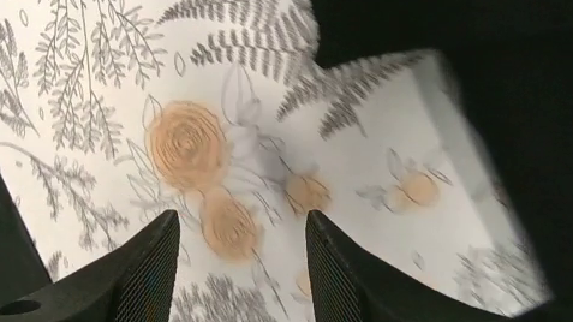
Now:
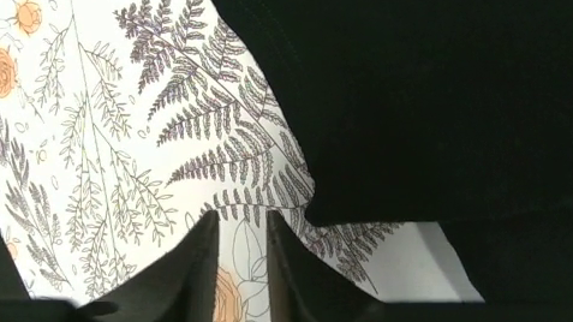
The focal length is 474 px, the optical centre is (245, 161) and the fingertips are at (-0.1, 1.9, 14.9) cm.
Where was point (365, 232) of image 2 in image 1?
[362, 77]
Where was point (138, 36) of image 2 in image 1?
out of view
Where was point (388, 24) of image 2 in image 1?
out of view
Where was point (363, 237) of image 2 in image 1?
[359, 82]
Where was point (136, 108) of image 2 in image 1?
out of view
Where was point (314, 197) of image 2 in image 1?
[316, 41]
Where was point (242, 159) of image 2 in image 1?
out of view
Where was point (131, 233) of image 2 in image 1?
[111, 75]
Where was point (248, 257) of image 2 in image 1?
[238, 100]
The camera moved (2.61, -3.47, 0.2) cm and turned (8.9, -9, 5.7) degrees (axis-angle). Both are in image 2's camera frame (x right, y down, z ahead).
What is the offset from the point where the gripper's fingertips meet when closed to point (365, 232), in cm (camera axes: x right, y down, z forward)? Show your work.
Same point in image 1: (362, 77)
Lens distortion: small
With the camera's turn undone = (362, 77) rotated by (-8.9, 9, -5.7) degrees = (436, 134)
Parallax in y = 134 - 232 = -98 px
Pixels from centre = 134 - 161 = -27 px
Depth = (focal length · move down - pixels from centre · move ahead) / parallax = (474 · (-3.47) - (-27) · 0.2) / (-98) = (-1644.78 - (-5.4)) / (-98) = -1639.38 / (-98) = 16.7 cm
Right of the camera = (x - centre x) · depth / focal length = (365 - 245) · 16.7 / 474 = 4.2 cm
Down from the camera = (y - centre y) · depth / focal length = (232 - 161) · 16.7 / 474 = 2.5 cm
From the fingertips = (right, down, depth) - fingertips = (4.2, 2.5, 16.7) - (-0.1, 1.9, 14.9) = (4.3, 0.6, 1.8) cm
Between the fingers? maybe
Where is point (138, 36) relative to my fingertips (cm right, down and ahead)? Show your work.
Same point in image 1: out of view, so can't triangulate
Estimated depth ≈ 21.1 cm
Right of the camera = (x - centre x) · depth / focal length = (138 - 245) · 21.1 / 474 = -4.8 cm
Down from the camera = (y - centre y) · depth / focal length = (36 - 161) · 21.1 / 474 = -5.6 cm
From the fingertips = (right, down, depth) - fingertips = (-4.8, -5.6, 21.1) - (-0.1, 1.9, 14.9) = (-4.7, -7.5, 6.2) cm
Between the fingers? no
